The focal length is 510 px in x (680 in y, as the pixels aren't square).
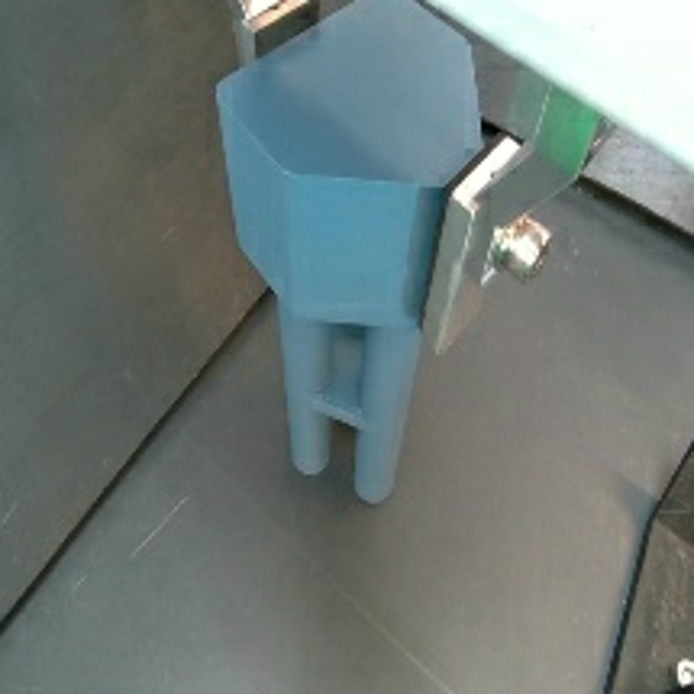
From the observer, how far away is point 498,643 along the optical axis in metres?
0.21

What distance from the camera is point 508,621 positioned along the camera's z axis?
218mm

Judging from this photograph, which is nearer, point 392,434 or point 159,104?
point 392,434

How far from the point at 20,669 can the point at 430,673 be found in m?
0.17

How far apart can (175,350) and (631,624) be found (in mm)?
220

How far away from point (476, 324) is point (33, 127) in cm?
22.6

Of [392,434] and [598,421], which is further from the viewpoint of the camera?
[598,421]

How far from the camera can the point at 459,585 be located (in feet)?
0.73

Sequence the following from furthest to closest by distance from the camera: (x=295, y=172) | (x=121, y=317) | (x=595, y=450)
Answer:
(x=595, y=450) → (x=121, y=317) → (x=295, y=172)

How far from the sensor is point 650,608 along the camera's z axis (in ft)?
0.71

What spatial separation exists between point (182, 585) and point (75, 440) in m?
0.07

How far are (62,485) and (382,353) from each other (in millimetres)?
144

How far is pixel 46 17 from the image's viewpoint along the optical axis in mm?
206

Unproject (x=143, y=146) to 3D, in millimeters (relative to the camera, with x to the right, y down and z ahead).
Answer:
(-96, -71, 233)

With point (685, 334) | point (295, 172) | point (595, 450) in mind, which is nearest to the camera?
point (295, 172)

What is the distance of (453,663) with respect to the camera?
21.0 cm

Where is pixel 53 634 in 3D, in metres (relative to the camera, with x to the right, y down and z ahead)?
(-0.122, 0.089, 0.204)

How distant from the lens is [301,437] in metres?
0.21

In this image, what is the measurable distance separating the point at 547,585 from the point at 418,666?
0.210ft

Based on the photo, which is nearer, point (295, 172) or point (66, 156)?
point (295, 172)

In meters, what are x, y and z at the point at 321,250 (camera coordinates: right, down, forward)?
(-0.007, -0.020, 0.141)

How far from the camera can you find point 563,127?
0.319 feet

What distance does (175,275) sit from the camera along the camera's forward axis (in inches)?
9.58
